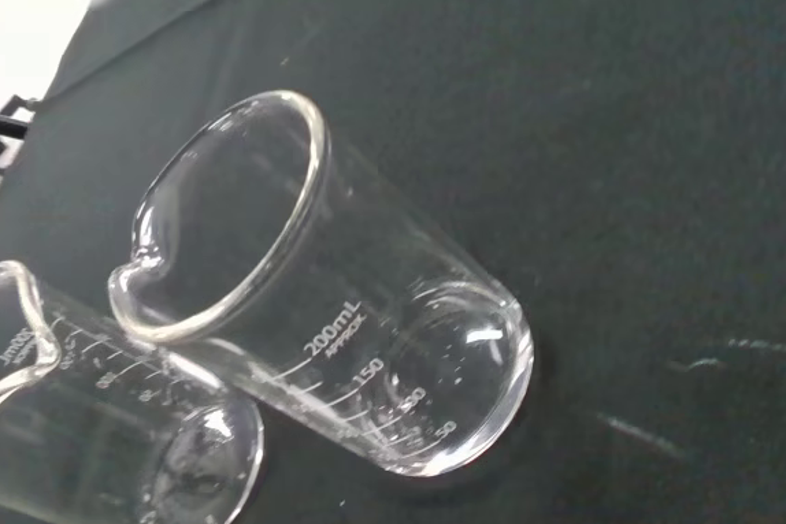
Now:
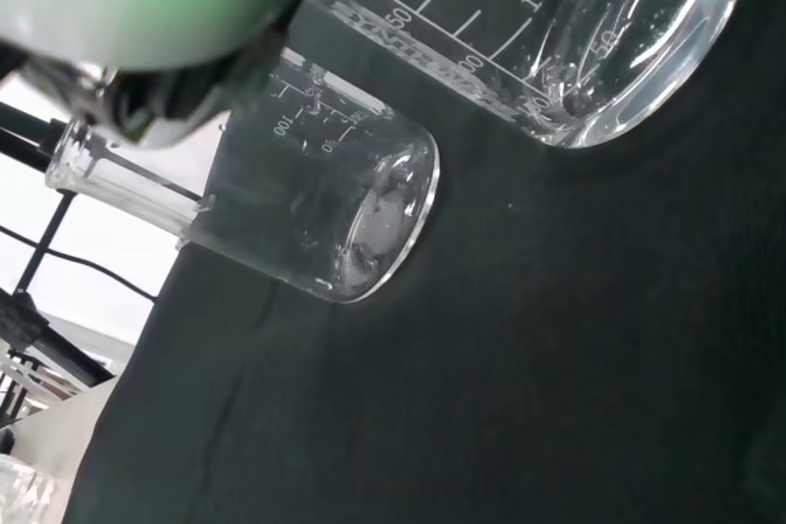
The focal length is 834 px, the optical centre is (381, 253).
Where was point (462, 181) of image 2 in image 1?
[286, 460]
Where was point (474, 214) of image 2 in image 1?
[303, 499]
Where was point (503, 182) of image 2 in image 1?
[331, 477]
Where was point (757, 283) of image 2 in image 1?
out of view
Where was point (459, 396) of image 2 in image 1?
out of view
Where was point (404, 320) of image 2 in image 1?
out of view
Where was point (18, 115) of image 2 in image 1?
out of view
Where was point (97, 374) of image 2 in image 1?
out of view
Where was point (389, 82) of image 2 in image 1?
hidden
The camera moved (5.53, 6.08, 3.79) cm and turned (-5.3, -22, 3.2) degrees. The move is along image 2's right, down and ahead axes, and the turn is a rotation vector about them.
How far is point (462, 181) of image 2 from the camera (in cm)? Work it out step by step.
Same point in image 1: (286, 460)
Lens distortion: small
With the camera's turn undone = (286, 460) rotated by (5.3, 22, -3.2) degrees = (621, 380)
Parallax in y = 380 - 181 = 199 px
Pixels from centre = 380 - 253 = 127 px
Depth = (focal length · move down - pixels from centre · move ahead) / parallax = (834 · 6.08 - 127 · 3.79) / 199 = (5070.72 - 481.33) / 199 = 4589.39 / 199 = 23.1 cm
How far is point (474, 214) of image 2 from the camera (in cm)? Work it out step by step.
Same point in image 1: (303, 499)
Lens distortion: small
With the camera's turn undone = (303, 499) rotated by (5.3, 22, -3.2) degrees = (641, 420)
Parallax in y = 420 - 214 = 206 px
Pixels from centre = 420 - 253 = 167 px
Depth = (focal length · move down - pixels from centre · move ahead) / parallax = (834 · 6.08 - 167 · 3.79) / 206 = (5070.72 - 632.93) / 206 = 4437.79 / 206 = 21.5 cm
